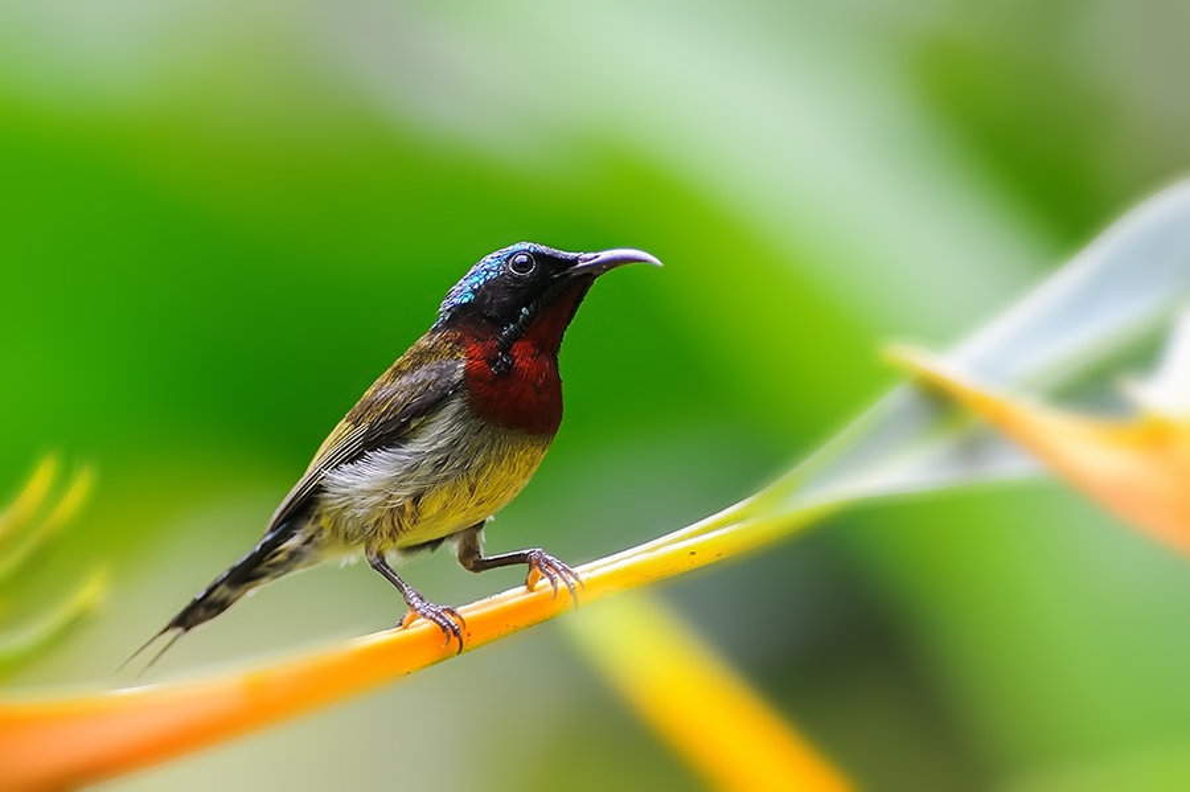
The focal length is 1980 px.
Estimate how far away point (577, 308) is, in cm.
30.3
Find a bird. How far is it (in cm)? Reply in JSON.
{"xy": [434, 440], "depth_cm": 30.5}
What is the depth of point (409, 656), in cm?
25.7
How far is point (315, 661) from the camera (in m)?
0.261
